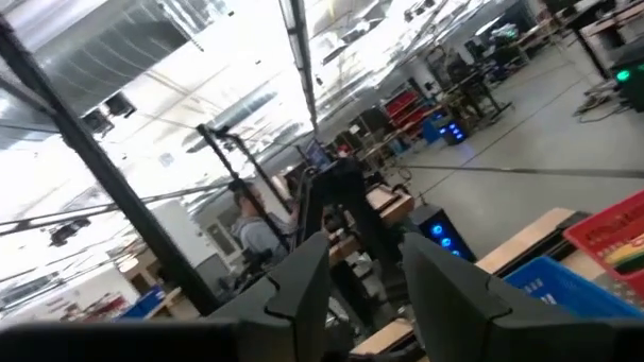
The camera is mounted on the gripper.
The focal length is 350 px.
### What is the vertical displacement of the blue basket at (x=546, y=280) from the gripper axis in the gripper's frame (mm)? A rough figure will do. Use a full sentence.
According to the wrist camera, the blue basket at (x=546, y=280) sits relative to the claw's center line at 168 mm down.

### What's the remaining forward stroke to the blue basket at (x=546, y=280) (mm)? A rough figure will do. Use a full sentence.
The along-axis distance from the fingertips to the blue basket at (x=546, y=280) works out to 216 mm.

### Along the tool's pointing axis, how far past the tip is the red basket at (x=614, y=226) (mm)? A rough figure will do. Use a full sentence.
The along-axis distance from the fingertips to the red basket at (x=614, y=226) works out to 236 mm.

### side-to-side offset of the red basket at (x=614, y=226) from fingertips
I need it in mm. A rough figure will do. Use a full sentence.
For the fingers to line up with the red basket at (x=614, y=226), the hand should shift 286 mm right.

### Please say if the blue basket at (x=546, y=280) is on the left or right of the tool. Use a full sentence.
The blue basket at (x=546, y=280) is positioned to the gripper's right.

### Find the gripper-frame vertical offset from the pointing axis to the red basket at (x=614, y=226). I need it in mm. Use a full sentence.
For the arm to point straight at the red basket at (x=614, y=226), its up/down shift in the gripper's frame is 113 mm down.

